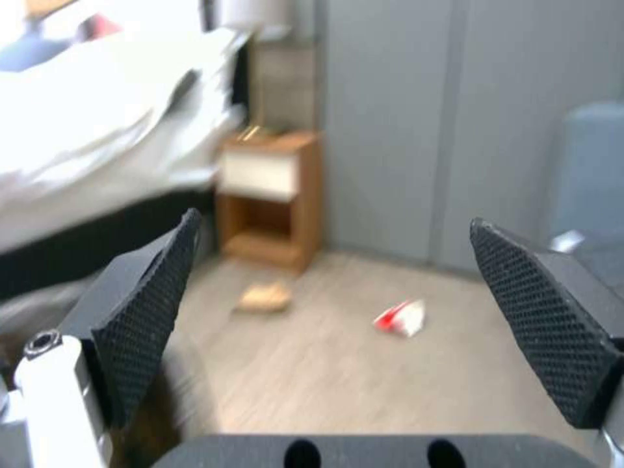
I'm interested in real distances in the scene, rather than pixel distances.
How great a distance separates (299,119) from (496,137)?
82.5cm

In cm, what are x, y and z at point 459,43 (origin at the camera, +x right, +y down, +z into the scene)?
(54.6, -53.4, 117.4)

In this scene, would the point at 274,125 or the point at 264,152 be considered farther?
the point at 274,125

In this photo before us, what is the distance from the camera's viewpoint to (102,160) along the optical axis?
88.6 cm

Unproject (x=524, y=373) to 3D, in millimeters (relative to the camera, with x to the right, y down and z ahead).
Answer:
(612, 300, 912)

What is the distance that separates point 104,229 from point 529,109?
1484mm

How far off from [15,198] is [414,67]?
1273mm

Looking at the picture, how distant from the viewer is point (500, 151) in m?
1.205

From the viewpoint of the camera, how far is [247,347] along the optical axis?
39.49 inches

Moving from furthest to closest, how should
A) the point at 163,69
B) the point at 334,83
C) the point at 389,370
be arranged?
1. the point at 334,83
2. the point at 163,69
3. the point at 389,370

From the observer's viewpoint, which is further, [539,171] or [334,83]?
[334,83]

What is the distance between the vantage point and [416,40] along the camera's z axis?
48.41 inches

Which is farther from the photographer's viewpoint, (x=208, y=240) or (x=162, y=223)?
(x=208, y=240)

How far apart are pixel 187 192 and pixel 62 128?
1.736ft

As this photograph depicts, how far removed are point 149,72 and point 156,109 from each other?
0.120 meters

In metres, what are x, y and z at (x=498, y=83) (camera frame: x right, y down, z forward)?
(0.683, -0.415, 1.156)

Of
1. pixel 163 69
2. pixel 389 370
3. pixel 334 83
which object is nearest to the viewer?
pixel 389 370

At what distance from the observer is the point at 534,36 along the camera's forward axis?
3.551ft

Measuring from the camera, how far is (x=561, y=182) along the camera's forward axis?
1041 mm

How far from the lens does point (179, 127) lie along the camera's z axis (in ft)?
3.906

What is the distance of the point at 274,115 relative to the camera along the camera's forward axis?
60.55 inches

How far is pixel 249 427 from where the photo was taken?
771 mm

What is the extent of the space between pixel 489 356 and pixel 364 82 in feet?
2.976
